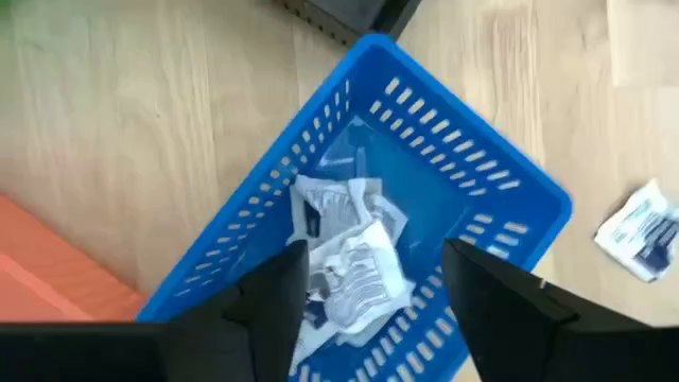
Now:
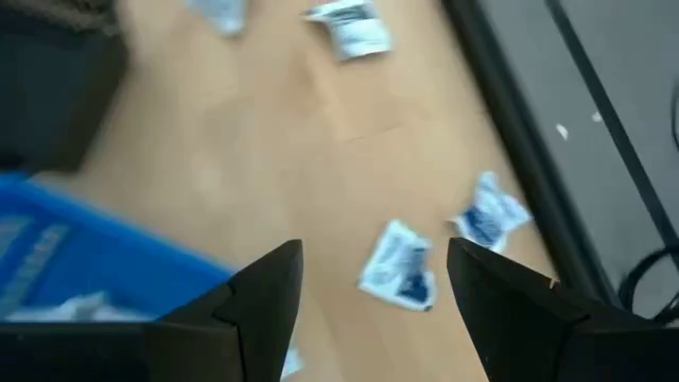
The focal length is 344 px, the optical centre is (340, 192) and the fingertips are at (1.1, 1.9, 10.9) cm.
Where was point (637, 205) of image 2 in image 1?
out of view
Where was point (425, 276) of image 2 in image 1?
[666, 248]
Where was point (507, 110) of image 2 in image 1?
out of view
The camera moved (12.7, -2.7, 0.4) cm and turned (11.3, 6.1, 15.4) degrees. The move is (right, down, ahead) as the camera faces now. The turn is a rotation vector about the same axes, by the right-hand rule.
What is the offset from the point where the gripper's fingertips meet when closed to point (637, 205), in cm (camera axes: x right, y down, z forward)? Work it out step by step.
Match in image 1: out of view, so can't triangulate
Depth ~ 26.3 cm
Right of the camera ~ 23.0 cm
Down from the camera ~ 1.0 cm
Offset = (right, down, depth) - fingertips = (23.0, 1.0, 26.3) - (1.1, 1.9, 10.9) = (21.9, -0.9, 15.4) cm
Is that point where the fingertips would close? no
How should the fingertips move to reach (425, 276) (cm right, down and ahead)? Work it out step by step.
Match in image 1: (666, 248)
Lens distortion: small
Corrected for the turn = (666, 248) rotated by (-11.3, -6.1, -15.4) degrees = (621, 231)
Shift in x = 621 - 425 = 196 px
Pixels from centre = 621 - 340 = 281 px
Depth = (focal length * move right - pixels from centre * move ahead) / shift = (344 * 12.7 - 281 * 0.4) / 196 = (4368.8 - 112.4) / 196 = 4256.4 / 196 = 21.7 cm
Right of the camera = (x - centre x) * depth / focal length = (425 - 340) * 21.7 / 344 = 5.4 cm
Down from the camera = (y - centre y) * depth / focal length = (276 - 192) * 21.7 / 344 = 5.3 cm
Offset = (right, down, depth) - fingertips = (5.4, 5.3, 21.7) - (1.1, 1.9, 10.9) = (4.3, 3.4, 10.8) cm
Is that point where the fingertips would close? no
